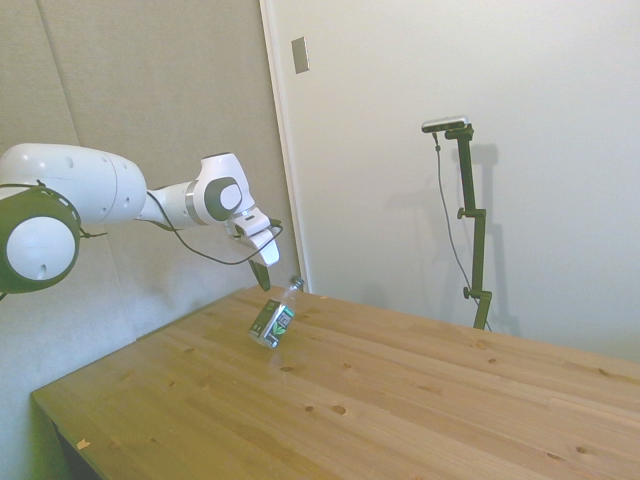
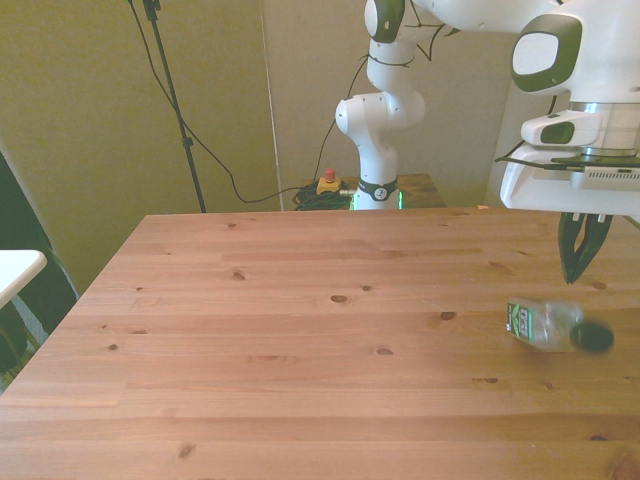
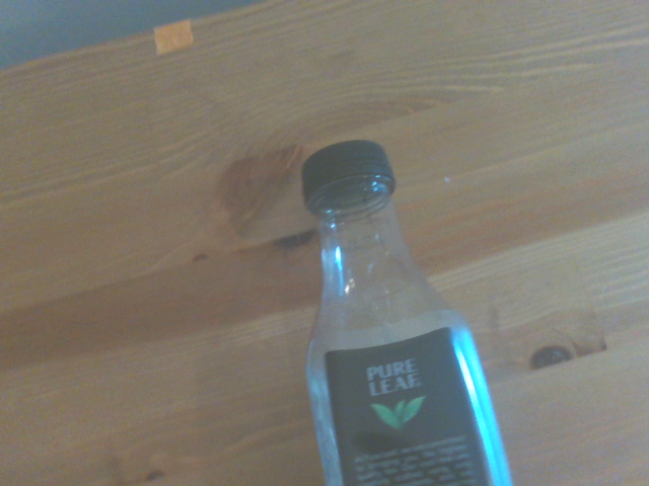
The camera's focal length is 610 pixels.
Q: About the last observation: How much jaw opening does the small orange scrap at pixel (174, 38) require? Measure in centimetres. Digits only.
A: 2.2
